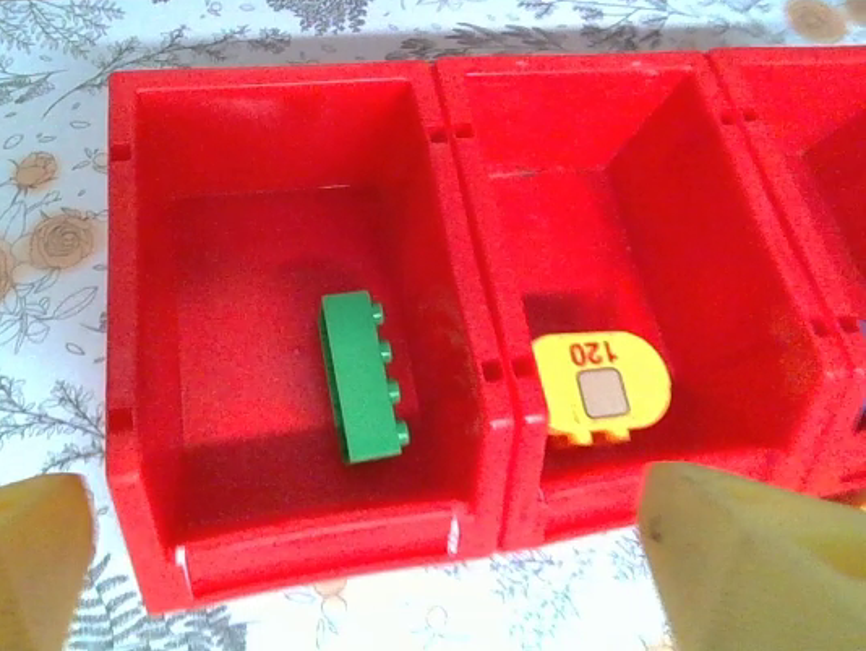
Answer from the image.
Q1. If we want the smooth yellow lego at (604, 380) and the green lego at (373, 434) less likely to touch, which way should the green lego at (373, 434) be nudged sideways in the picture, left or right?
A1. Left.

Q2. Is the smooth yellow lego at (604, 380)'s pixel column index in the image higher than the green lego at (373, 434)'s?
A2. Yes.

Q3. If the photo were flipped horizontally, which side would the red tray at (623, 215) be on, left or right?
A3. Left.

